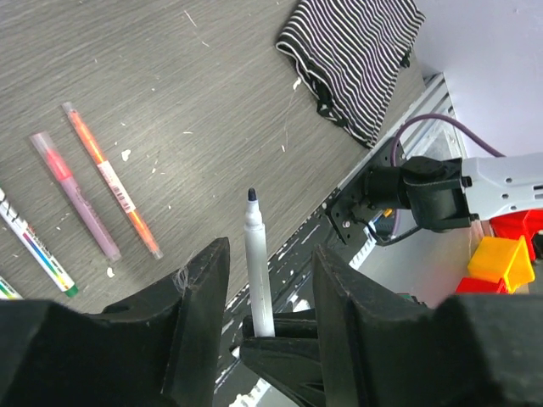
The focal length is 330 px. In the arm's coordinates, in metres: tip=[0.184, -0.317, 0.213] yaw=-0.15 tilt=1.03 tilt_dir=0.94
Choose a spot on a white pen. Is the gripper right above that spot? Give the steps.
White pen: at (255, 229)
Spot straight below the gripper: (138, 218)
Error right in the picture ≈ -0.010 m, ignoring height (the point only appears right of the landing spot because of the viewpoint)
Error up in the picture ≈ 0.007 m, ignoring height (the point only appears below the landing spot because of the viewpoint)
Picture right, in the arm's axes = (cos(yaw), sin(yaw)) = (cos(-0.15), sin(-0.15)) = (0.989, -0.149)
Picture up, in the arm's axes = (-sin(yaw), cos(yaw)) = (0.149, 0.989)
Move = error right * picture right + error up * picture up = -0.010 * (0.989, -0.149) + 0.007 * (0.149, 0.989) = (-0.009, 0.008) m
Target = tip + move = (0.184, -0.317) + (-0.009, 0.008) = (0.175, -0.309) m
Length of the move = sqrt((-0.009)^2 + 0.008^2) = 0.012 m
Lined up (within 0.02 m)? 0.012 < 0.02, so yes
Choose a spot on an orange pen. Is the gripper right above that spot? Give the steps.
Orange pen: at (87, 139)
Spot straight below the gripper: (138, 218)
Error right in the picture ≈ -0.043 m
Error up in the picture ≈ 0.067 m
Picture right, in the arm's axes = (cos(yaw), sin(yaw)) = (cos(-0.15), sin(-0.15)) = (0.989, -0.149)
Picture up, in the arm's axes = (-sin(yaw), cos(yaw)) = (0.149, 0.989)
Move = error right * picture right + error up * picture up = -0.043 * (0.989, -0.149) + 0.067 * (0.149, 0.989) = (-0.033, 0.073) m
Target = tip + move = (0.184, -0.317) + (-0.033, 0.073) = (0.151, -0.244) m
Length of the move = sqrt((-0.033)^2 + 0.073^2) = 0.080 m
Lined up (within 0.02 m)? 0.080 >= 0.02, so no
